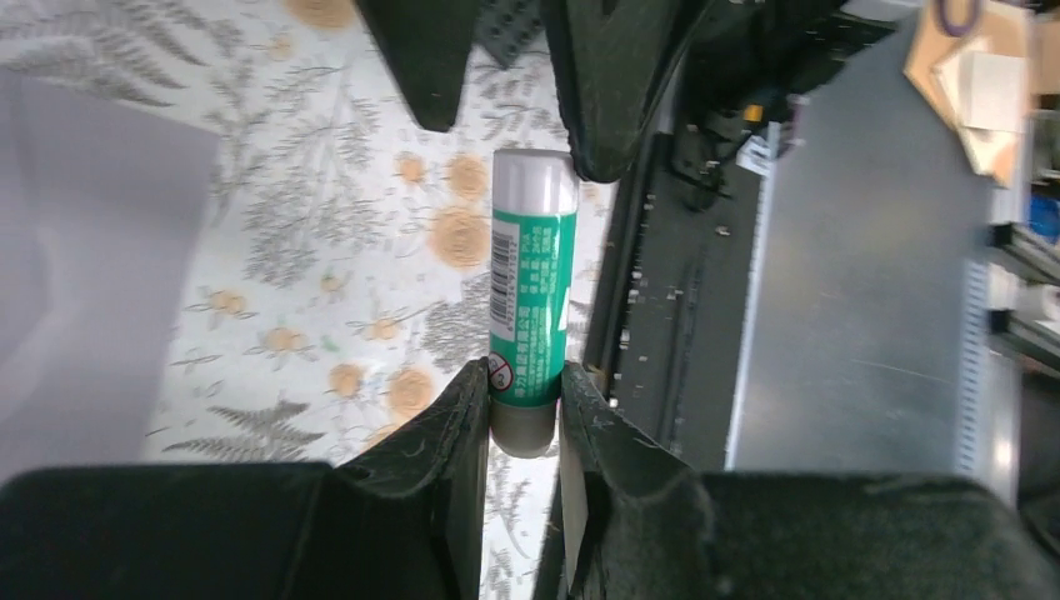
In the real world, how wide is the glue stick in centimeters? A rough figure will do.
2 cm.
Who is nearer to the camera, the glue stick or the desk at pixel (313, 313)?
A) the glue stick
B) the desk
A)
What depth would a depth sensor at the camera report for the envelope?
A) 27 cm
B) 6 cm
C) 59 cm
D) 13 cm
A)
